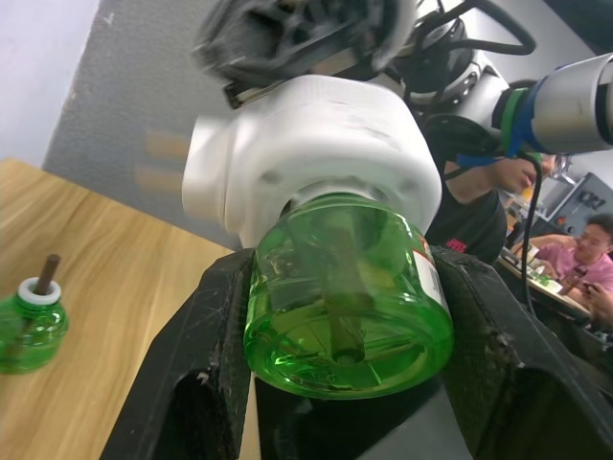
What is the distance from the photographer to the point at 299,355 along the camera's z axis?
0.08m

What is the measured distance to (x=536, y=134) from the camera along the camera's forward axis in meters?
0.27

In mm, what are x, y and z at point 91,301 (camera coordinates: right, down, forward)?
(-179, 64, 317)

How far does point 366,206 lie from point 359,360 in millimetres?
33

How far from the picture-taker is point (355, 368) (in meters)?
0.08

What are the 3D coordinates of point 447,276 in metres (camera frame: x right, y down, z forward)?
(0.030, 0.011, 0.079)

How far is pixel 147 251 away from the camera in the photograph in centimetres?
42.2

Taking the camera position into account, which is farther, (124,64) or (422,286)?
(124,64)

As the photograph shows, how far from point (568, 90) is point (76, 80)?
637mm

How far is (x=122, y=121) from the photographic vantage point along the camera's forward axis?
0.62 metres

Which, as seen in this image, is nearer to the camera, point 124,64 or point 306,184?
point 306,184

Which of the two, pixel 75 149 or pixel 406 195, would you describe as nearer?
pixel 406 195

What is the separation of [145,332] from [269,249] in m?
0.28

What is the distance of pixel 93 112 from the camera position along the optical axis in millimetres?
609

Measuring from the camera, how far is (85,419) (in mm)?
232

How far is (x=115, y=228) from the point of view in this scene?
42.8cm

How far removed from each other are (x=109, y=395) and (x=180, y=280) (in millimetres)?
165

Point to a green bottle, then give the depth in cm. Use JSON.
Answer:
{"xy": [349, 297], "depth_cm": 6.7}
